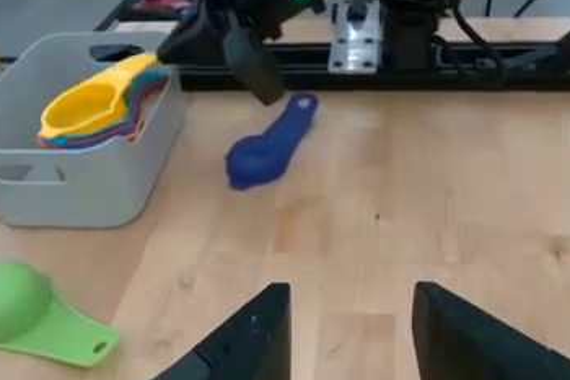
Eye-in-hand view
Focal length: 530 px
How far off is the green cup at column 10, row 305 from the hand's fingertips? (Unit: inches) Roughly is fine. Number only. 12
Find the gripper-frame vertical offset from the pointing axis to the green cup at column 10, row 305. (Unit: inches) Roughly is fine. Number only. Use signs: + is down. 4
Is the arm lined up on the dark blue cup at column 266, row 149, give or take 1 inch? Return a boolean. False
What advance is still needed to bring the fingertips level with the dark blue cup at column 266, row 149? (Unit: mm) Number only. 349
